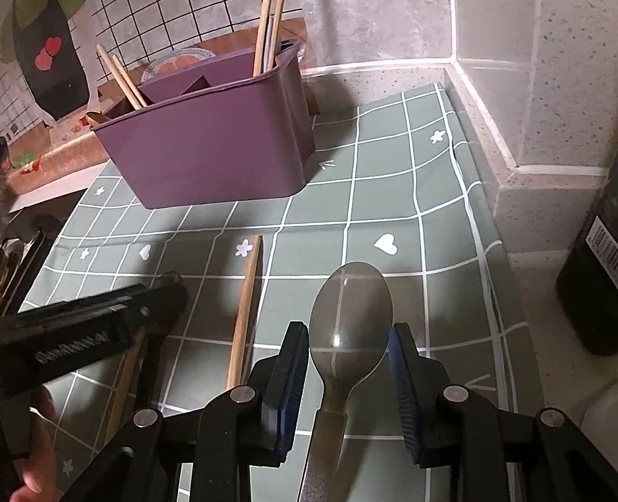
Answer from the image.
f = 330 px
From the lens, the spot at [77, 197] is about 0.38 m away.
Measured point to point, the spot at [579, 132] and the spot at [468, 241] are 0.09 m apart.
The camera depth at the spot at [468, 241] is 0.18 m.
The z-distance from the camera to the spot at [523, 212] is 0.16 m.
When the spot at [579, 132] and the spot at [81, 238] are compared by distance to the camera, the closer is the spot at [579, 132].
Relative to the camera, the spot at [289, 55] sits at a depth of 0.21 m.
The spot at [240, 164] lies at roughly 0.24 m from the camera.
Taking depth into account, the spot at [523, 212] and the spot at [289, 55] are 0.19 m apart.
